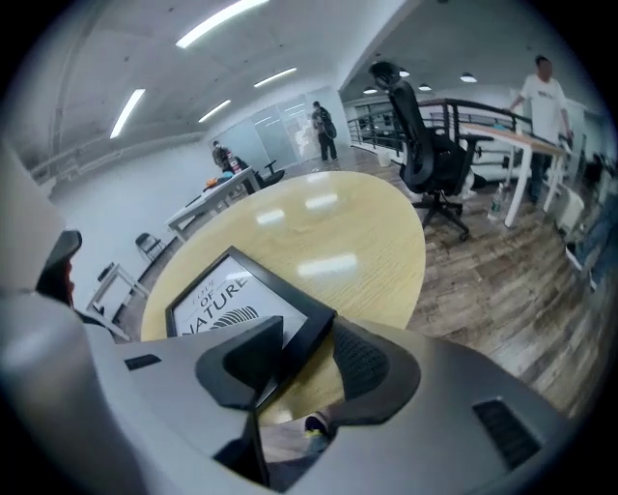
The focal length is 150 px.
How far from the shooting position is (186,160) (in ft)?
12.519

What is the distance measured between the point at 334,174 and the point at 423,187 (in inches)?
32.83

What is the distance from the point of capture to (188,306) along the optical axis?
170 millimetres

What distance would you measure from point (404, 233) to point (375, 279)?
7.5 centimetres

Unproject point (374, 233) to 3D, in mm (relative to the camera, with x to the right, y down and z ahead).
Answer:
(84, -15, 171)

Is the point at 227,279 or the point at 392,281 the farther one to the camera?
the point at 227,279

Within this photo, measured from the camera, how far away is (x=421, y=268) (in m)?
0.115

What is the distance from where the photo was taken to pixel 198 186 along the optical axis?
4340 millimetres

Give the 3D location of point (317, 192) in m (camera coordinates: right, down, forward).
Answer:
(0.026, -0.122, 0.327)

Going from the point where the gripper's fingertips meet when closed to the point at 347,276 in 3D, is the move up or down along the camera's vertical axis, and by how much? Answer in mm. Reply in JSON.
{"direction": "up", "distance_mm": 22}

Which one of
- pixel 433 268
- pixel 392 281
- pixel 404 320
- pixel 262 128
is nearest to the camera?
pixel 404 320

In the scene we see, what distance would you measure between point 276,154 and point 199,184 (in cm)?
307.1

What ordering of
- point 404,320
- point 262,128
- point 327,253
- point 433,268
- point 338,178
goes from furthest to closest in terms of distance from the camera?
point 262,128, point 433,268, point 338,178, point 327,253, point 404,320

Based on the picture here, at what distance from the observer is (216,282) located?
0.188 m

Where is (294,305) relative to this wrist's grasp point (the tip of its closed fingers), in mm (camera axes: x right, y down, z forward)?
(-4, 0, 17)

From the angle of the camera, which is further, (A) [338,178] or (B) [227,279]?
(A) [338,178]

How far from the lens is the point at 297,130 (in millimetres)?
4447

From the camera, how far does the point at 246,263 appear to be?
192 millimetres

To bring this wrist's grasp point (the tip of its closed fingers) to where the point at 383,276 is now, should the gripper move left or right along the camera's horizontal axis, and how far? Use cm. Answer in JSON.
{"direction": "right", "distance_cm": 7.9}

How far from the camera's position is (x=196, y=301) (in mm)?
173

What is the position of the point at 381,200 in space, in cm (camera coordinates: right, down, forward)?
(12.4, -7.4, 21.9)

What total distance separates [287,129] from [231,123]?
7.146ft

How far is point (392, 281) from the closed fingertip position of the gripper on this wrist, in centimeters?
8.7

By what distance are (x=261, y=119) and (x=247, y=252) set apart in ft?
20.448

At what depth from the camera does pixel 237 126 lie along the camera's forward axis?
426.6cm

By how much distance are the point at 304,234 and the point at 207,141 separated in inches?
287.62

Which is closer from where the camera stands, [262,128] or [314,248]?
[314,248]
